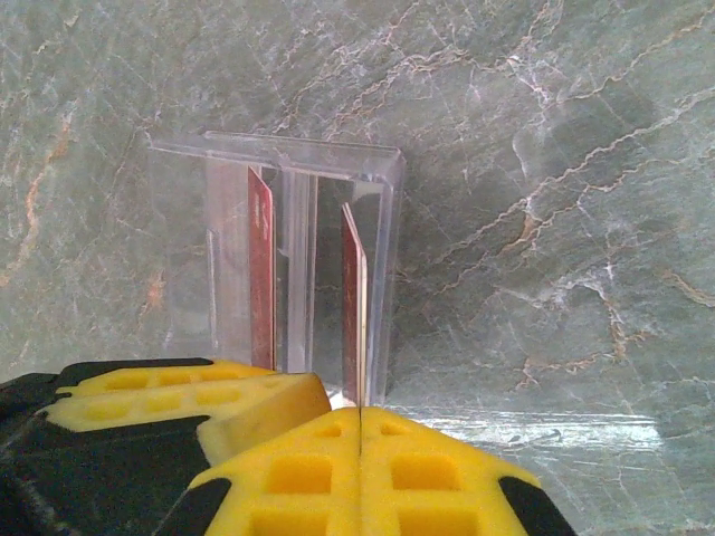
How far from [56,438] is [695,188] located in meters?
0.166

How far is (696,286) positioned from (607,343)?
0.100 ft

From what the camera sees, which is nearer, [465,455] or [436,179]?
[465,455]

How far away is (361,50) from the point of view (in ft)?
0.504

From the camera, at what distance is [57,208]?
0.259m

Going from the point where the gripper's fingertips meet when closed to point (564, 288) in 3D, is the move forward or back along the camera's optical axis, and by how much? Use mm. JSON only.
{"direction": "forward", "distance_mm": 50}

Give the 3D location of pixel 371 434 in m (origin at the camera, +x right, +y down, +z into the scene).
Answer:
(0.002, 0.030, 0.077)

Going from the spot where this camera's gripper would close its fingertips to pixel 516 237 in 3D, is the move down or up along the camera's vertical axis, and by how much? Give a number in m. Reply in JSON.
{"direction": "up", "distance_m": 0.044}

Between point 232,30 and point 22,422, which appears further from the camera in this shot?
point 232,30

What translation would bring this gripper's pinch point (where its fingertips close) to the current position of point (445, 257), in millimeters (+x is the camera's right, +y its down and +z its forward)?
(30, -38, 66)

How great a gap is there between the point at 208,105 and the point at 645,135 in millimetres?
165

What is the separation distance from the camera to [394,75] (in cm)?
15.0

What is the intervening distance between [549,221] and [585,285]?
24mm

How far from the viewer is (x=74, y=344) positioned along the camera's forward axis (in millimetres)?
291

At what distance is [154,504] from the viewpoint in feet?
0.282

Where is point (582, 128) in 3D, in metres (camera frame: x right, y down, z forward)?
(0.066, -0.041, 0.130)

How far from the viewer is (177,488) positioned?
8.7 cm

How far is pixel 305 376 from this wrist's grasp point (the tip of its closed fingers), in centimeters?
3.1

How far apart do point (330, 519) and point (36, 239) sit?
0.307m

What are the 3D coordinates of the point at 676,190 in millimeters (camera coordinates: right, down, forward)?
(90, -21, 123)

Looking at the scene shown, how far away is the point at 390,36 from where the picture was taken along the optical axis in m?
0.148

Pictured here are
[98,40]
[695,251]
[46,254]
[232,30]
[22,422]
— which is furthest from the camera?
[46,254]

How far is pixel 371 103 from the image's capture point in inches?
6.17

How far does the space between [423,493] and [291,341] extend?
143mm

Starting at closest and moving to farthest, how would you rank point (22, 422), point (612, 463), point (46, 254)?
point (22, 422), point (612, 463), point (46, 254)

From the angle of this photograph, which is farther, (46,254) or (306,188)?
(46,254)

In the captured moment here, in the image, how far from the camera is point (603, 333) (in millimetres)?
142
